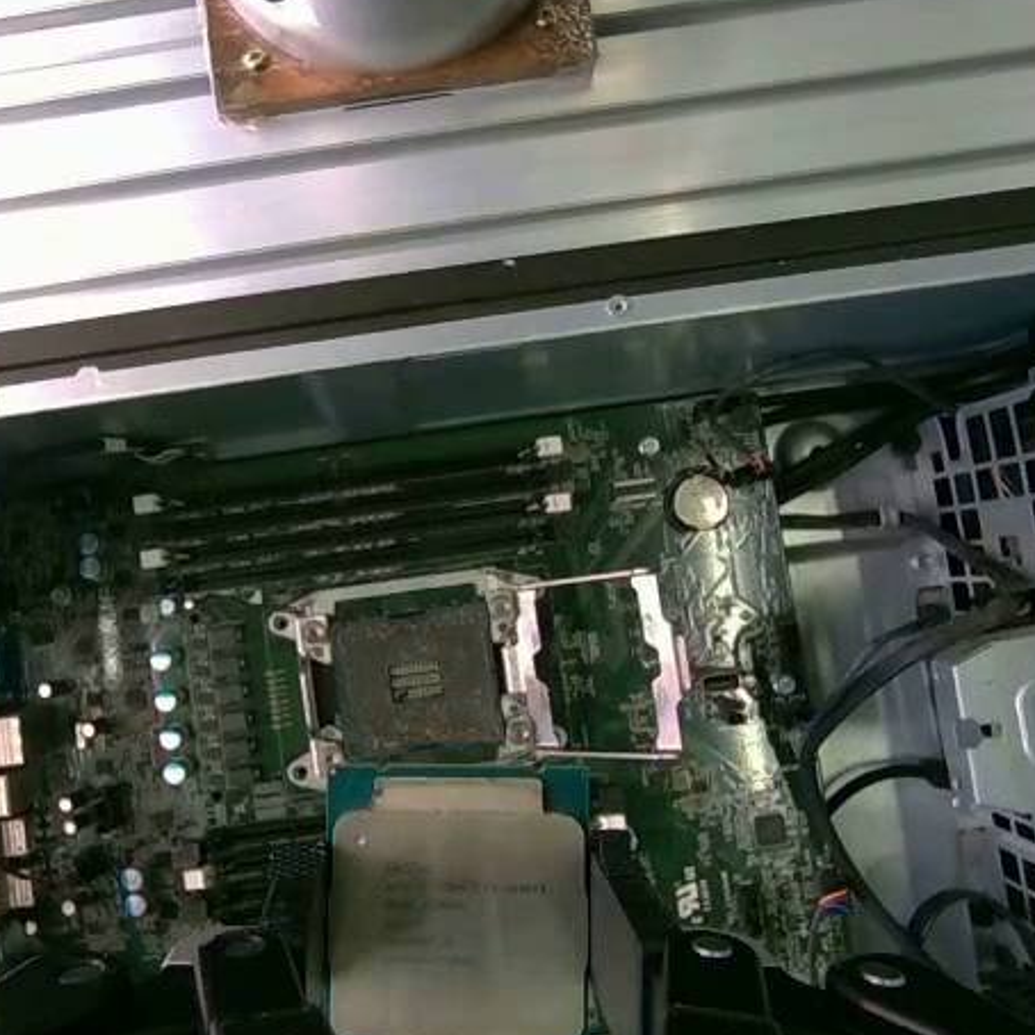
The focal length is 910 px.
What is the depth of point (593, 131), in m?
0.368
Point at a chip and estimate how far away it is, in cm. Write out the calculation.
Position in the image: (416, 680)
Edges: (336, 694), (494, 673)
Apparent span = sqrt((494 - 336)^2 + (694 - 673)^2) = 159 px
Physical span ≈ 5.9 cm
Distance = focal length * physical span / apparent span = 910 * 5.9 / 159 = 33.8 cm
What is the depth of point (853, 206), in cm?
35.6
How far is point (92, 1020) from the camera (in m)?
0.094
